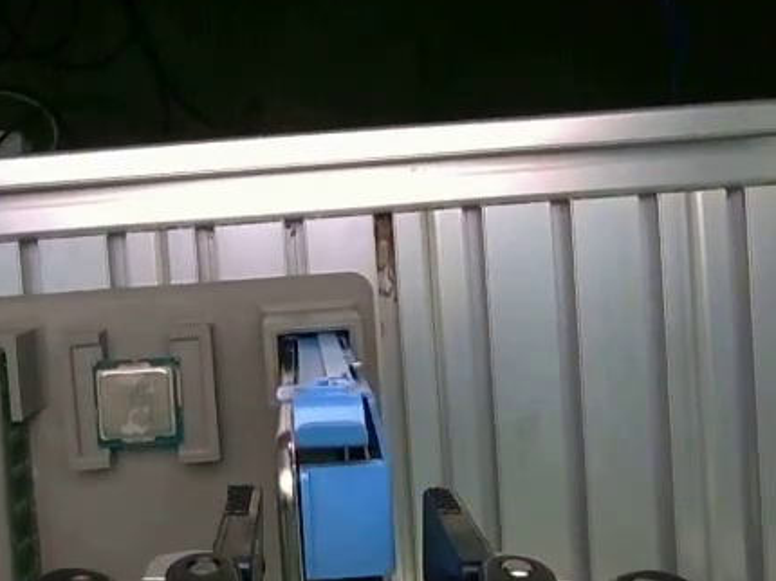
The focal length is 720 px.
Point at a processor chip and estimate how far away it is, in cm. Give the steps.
Location: (138, 394)
Opposite edges: (136, 364), (139, 445)
Apparent size = sqrt((139 - 136)^2 + (445 - 364)^2) = 81 px
True size: about 3.5 cm
Depth = focal length * true size / apparent size = 720 * 3.5 / 81 = 31.1 cm
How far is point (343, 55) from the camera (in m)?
1.145
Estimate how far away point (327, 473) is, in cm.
16.1
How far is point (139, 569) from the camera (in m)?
0.315
